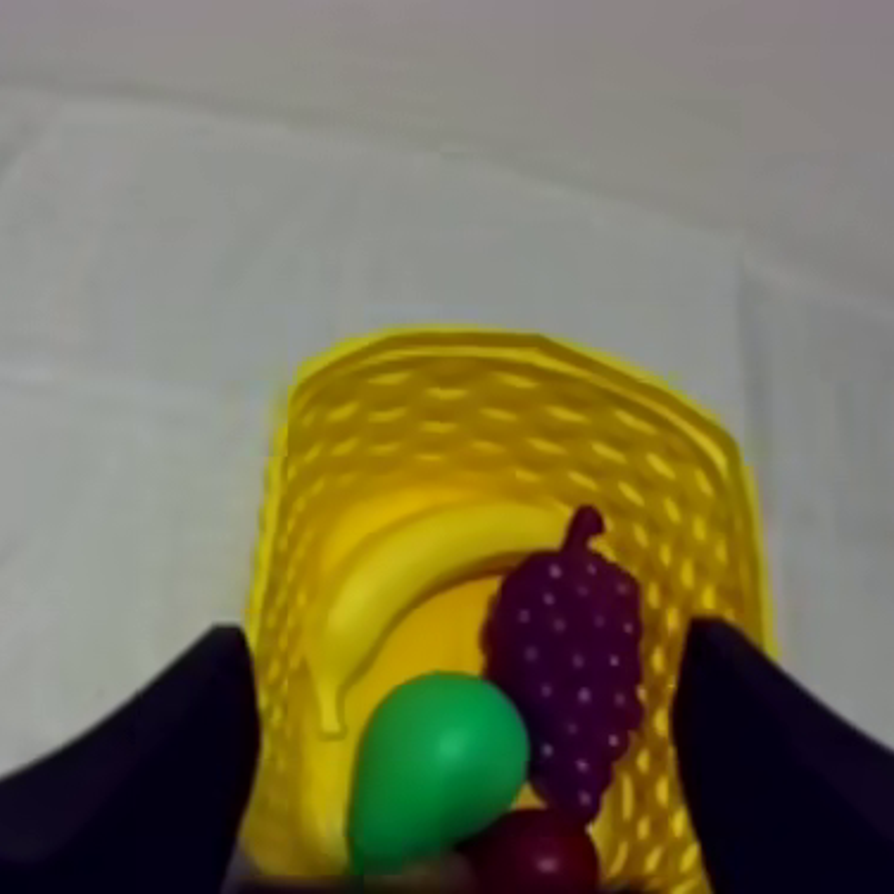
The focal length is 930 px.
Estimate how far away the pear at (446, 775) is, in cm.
31.2
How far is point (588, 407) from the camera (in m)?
0.364
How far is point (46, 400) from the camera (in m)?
0.387
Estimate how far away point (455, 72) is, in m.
0.488
